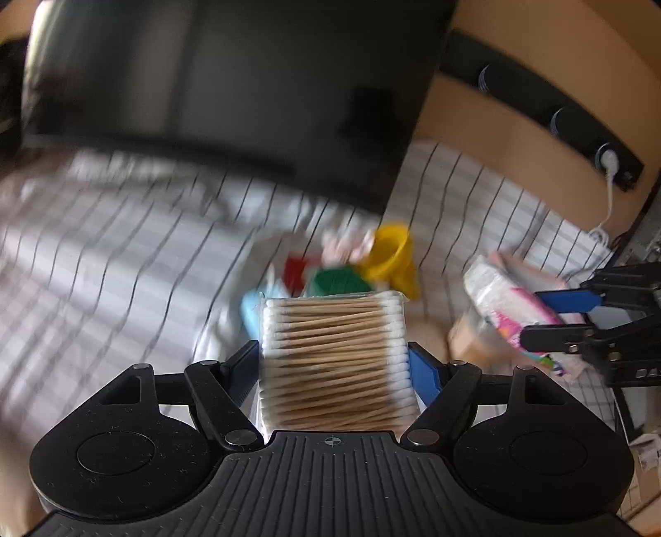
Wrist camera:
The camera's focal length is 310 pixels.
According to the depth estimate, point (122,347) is 10.3in from the camera.
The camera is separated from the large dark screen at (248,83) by 12.9in.
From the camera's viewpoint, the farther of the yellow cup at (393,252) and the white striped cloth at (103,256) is the yellow cup.
